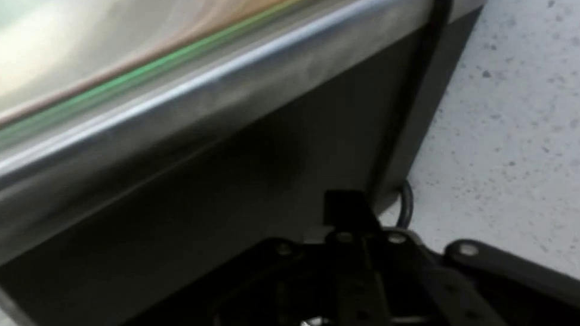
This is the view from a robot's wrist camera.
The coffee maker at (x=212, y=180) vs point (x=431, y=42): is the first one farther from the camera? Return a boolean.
False
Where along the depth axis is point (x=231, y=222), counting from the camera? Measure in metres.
0.157 metres, roughly.
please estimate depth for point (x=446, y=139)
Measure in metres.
It's about 0.231 metres away.
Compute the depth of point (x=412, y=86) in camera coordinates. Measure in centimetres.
18.4 centimetres, roughly.
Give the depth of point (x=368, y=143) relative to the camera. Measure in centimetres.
Depth: 19.6 centimetres.
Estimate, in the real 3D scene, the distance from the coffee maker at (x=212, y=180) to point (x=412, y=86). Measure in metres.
Looks like 0.097 metres.
